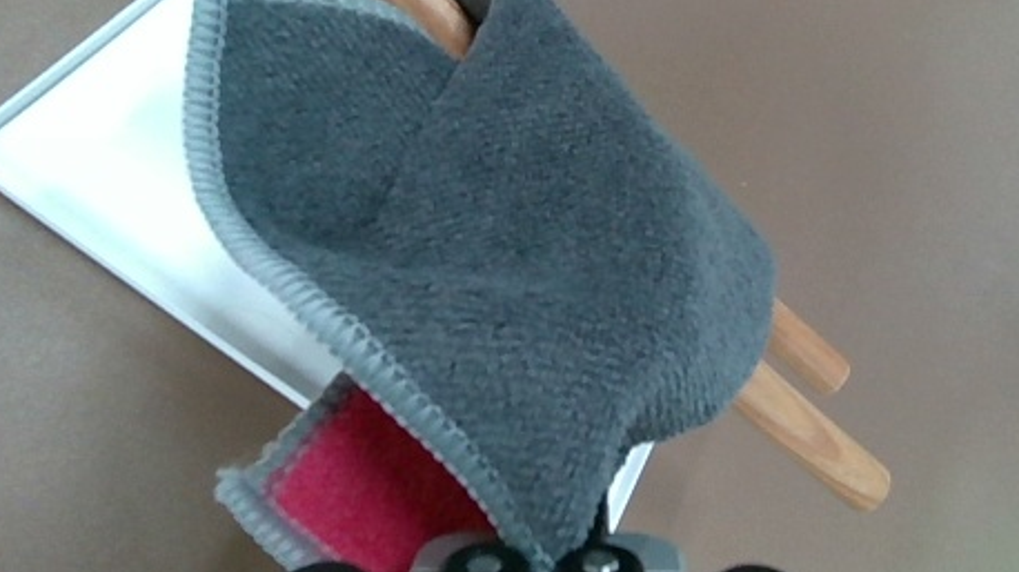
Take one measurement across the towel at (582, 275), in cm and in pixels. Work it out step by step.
Physical size ≈ 11.6 cm
Edges: (232, 257), (772, 285)
Size in pixels = √((772 - 232)² + (285 - 257)²) = 541 px
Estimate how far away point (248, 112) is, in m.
0.166
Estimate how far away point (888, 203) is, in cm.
48.0
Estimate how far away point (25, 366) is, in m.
0.234
